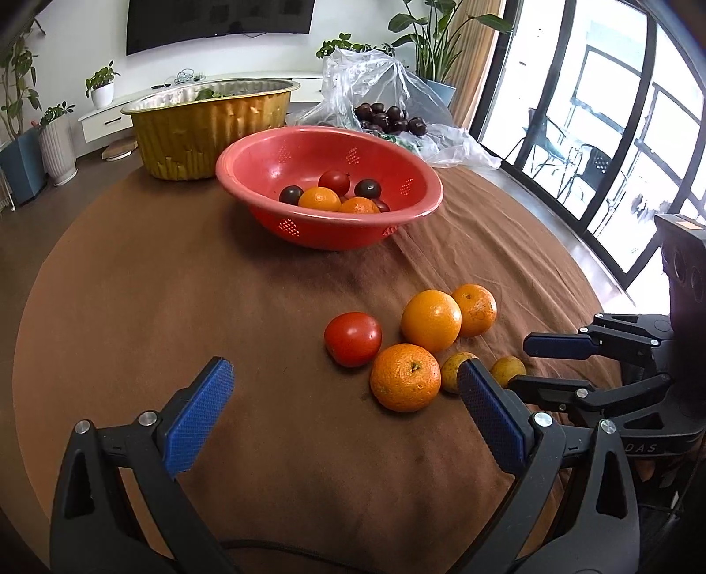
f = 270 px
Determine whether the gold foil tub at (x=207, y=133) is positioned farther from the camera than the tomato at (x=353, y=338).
yes

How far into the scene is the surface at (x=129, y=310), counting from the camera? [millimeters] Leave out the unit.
151

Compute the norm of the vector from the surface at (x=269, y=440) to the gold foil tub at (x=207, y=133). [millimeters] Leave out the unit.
278

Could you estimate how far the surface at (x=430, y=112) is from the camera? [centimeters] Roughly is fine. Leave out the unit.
38

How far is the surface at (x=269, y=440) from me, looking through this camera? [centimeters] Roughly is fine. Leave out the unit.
12

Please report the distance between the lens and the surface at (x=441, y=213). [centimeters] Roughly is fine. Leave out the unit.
29

